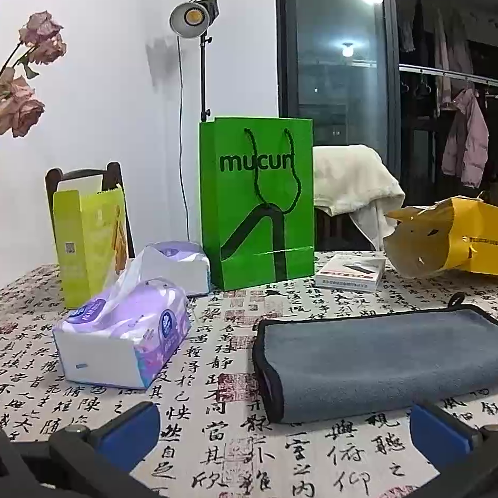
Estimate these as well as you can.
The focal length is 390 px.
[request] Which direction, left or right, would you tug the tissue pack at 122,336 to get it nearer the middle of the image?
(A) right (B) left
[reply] (A) right
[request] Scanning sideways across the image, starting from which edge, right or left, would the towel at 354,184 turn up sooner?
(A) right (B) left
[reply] (A) right
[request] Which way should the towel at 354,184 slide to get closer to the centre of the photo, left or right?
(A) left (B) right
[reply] (A) left
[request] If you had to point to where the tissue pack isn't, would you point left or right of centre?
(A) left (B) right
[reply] (B) right
